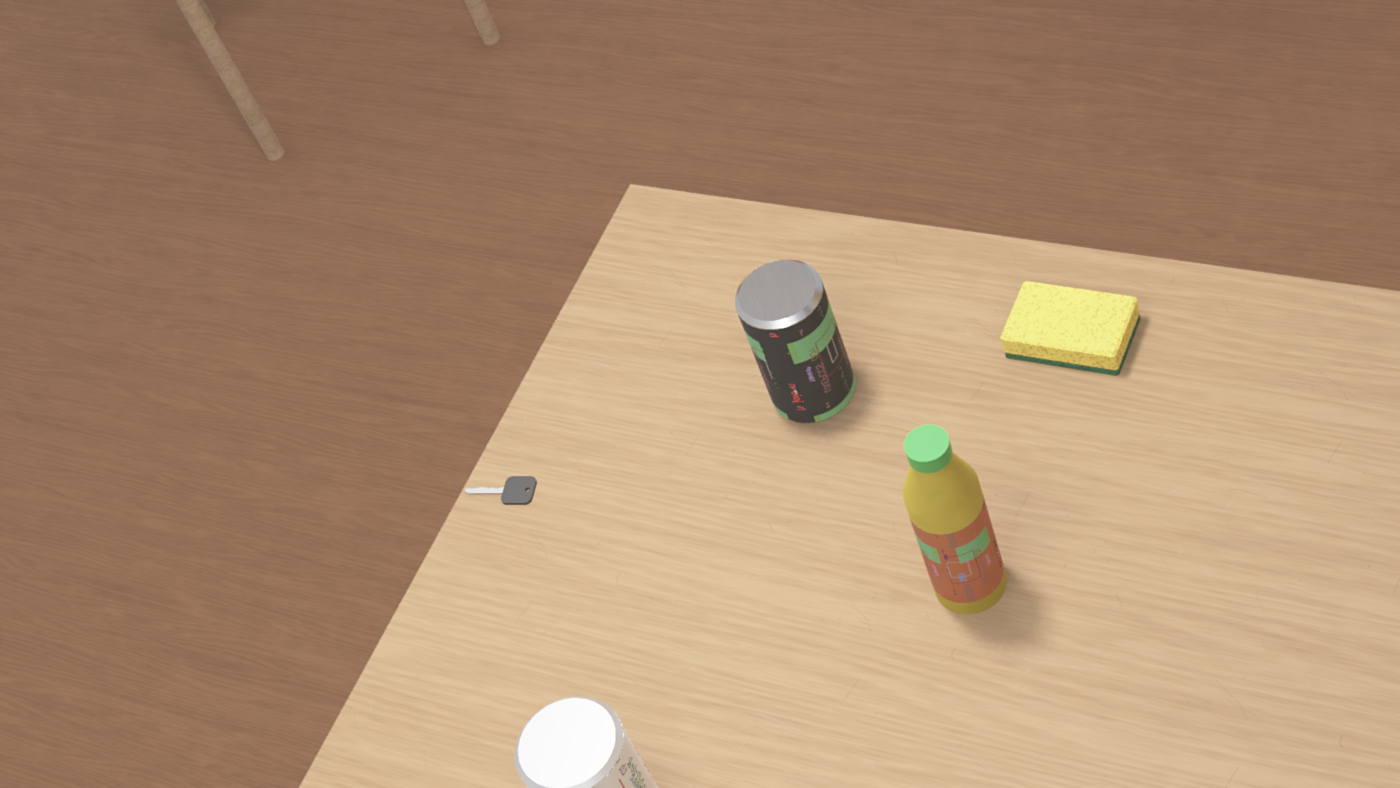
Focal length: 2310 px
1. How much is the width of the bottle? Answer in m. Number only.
0.05
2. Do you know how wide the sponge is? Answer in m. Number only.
0.06
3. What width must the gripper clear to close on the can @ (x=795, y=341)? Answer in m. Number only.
0.07
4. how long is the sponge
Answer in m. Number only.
0.09
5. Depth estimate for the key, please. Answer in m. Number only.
1.78
